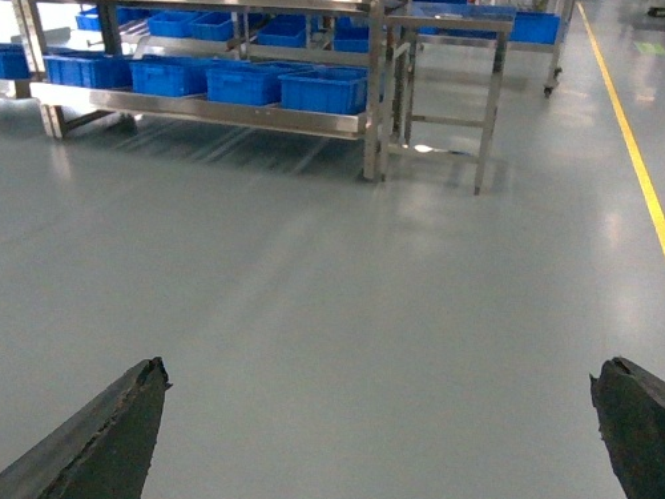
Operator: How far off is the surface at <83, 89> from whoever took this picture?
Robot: 2.83 m
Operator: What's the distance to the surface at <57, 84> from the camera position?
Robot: 2.89 m
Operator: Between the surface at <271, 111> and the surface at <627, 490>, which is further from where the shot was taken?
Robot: The surface at <271, 111>
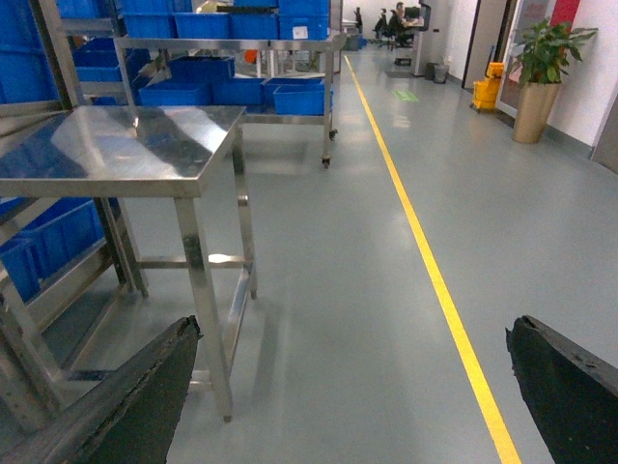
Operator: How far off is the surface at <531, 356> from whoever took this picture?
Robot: 0.09 m
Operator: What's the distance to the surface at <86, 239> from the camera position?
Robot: 1.48 m
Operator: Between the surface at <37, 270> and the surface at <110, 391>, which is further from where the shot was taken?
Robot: The surface at <37, 270>
